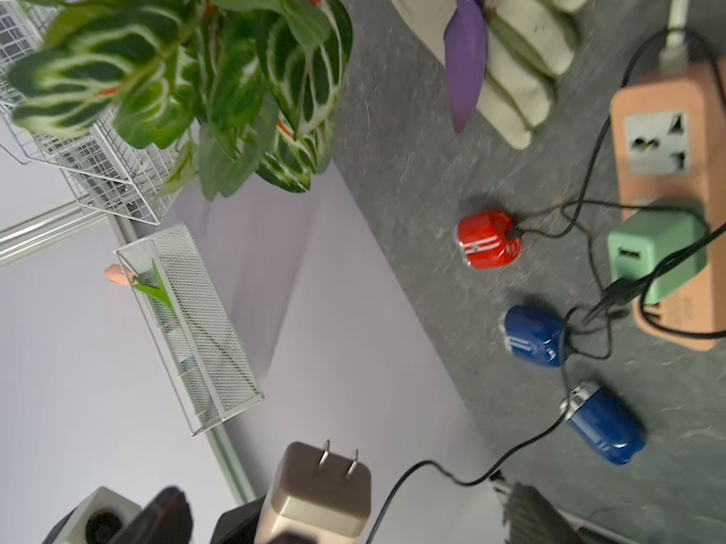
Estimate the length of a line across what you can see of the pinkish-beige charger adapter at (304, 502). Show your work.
Real size ≈ 4.2 cm
Edge pixels: (270, 487), (363, 528)
Size in the image = √((363 - 270)² + (528 - 487)²) = 102 px
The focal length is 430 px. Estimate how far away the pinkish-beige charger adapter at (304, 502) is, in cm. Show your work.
Distance = focal length · real size / size in the image = 430 · 4.2 / 102 = 17.7 cm
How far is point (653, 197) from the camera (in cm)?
25.4
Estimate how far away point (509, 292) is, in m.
0.476
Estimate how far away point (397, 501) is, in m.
0.740
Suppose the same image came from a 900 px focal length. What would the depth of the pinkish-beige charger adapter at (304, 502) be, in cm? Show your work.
Distance = focal length · real size / size in the image = 900 · 4.2 / 102 = 37.1 cm
